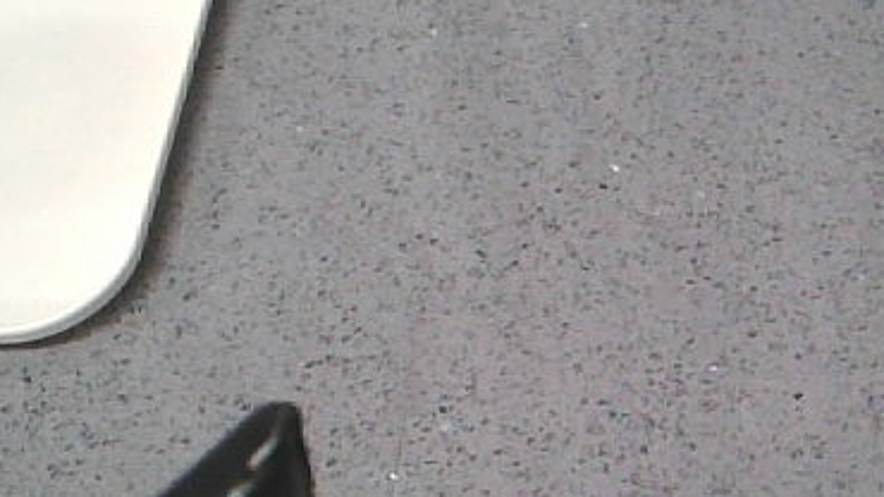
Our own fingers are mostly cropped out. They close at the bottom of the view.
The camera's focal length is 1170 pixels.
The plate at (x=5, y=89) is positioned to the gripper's left.
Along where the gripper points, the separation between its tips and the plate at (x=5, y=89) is 13 inches.
